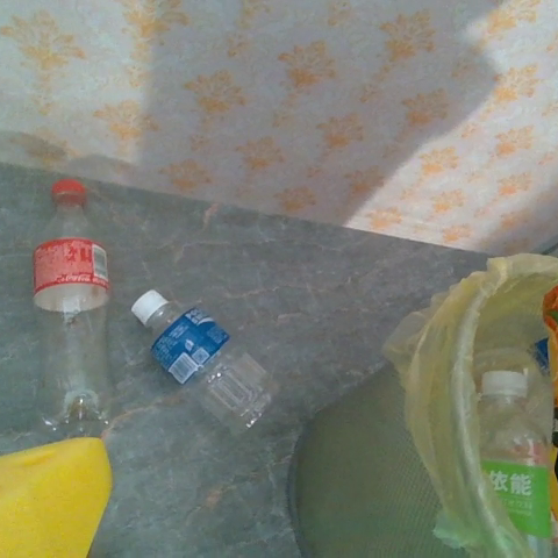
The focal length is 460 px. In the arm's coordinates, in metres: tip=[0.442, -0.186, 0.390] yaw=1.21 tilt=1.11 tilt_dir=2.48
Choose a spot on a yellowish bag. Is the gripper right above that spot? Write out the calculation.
Yellowish bag: pixel (428, 336)
Where the gripper would land: (101, 541)
Gap right in the picture ≈ 0.140 m
Gap up in the picture ≈ 0.107 m
Picture right, in the arm's axes = (cos(yaw), sin(yaw)) = (cos(1.21), sin(1.21)) = (0.353, 0.936)
Picture up, in the arm's axes = (-sin(yaw), cos(yaw)) = (-0.936, 0.353)
Move = gap right · picture right + gap up · picture up = 0.140 · (0.353, 0.936) + 0.107 · (-0.936, 0.353) = (-0.051, 0.169) m
Target = tip + move = (0.442, -0.186) + (-0.051, 0.169) = (0.391, -0.017) m
Distance to move = √((-0.051)² + 0.169²) = 0.177 m
Lined up (within 0.02 m)? 0.177 ≥ 0.02, so no
